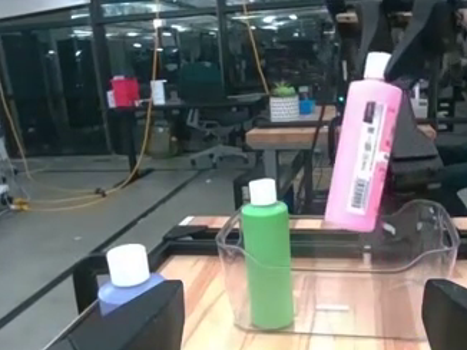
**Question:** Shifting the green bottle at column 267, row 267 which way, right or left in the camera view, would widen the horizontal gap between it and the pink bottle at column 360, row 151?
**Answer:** left

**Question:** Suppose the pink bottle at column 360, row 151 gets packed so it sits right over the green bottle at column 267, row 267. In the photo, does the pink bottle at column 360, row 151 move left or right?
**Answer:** left

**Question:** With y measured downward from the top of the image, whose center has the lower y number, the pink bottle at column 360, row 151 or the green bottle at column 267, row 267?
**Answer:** the pink bottle

